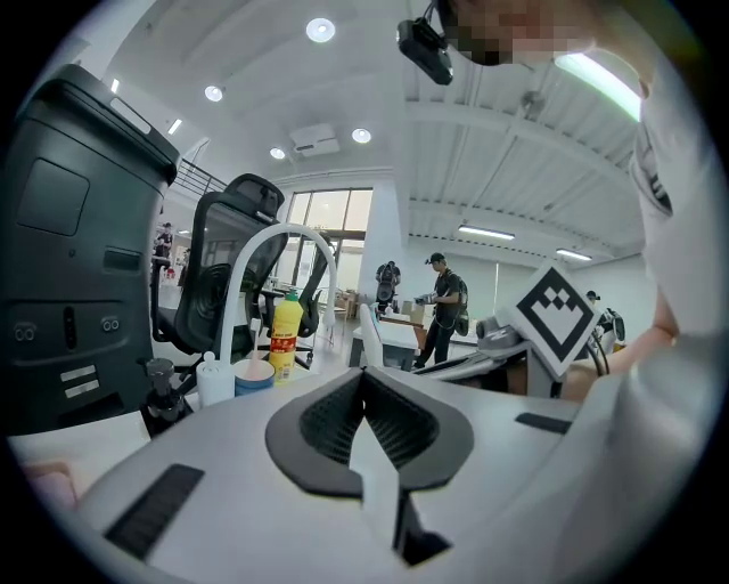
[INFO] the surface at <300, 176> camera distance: 487.6 cm
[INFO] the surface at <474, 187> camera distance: 214.3 cm
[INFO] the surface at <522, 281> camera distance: 376.0 cm
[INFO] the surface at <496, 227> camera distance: 293.8 cm
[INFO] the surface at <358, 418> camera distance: 9.4 cm
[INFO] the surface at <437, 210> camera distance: 286.7 cm
